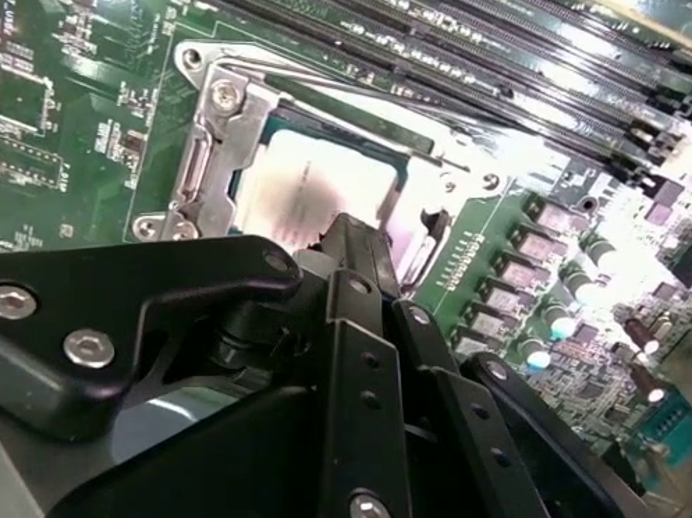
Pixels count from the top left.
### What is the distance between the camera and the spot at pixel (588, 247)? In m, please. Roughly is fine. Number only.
0.18

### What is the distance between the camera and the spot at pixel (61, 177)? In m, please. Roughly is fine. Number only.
0.17

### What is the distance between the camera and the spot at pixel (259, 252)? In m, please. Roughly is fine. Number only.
0.11

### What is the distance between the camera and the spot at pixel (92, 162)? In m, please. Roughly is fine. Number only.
0.17

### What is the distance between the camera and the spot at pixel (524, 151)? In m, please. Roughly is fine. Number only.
0.17

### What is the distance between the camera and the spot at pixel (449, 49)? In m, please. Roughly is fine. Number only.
0.15

